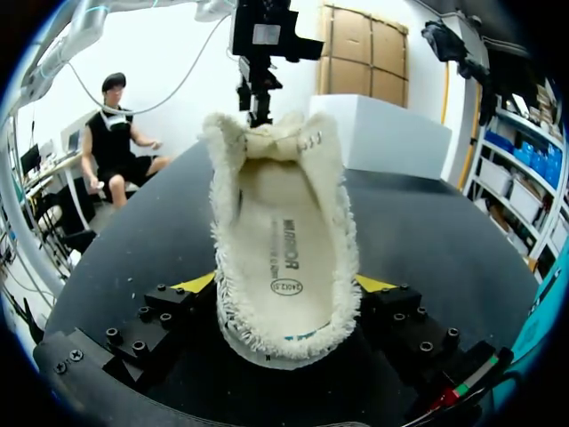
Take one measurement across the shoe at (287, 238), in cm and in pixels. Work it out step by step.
True span ≈ 7.3 cm
Endpoints: (215, 244), (355, 234)
Apparent span = √((355 - 215)² + (244 - 234)²) = 140 px
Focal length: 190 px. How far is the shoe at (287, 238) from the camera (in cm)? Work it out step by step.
Distance = focal length · true span / apparent span = 190 · 7.3 / 140 = 9.9 cm
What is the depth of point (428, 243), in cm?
16.4
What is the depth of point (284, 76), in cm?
118.0
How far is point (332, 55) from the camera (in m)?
0.99
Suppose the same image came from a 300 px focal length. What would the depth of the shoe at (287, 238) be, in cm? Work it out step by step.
Distance = focal length · true span / apparent span = 300 · 7.3 / 140 = 15.6 cm
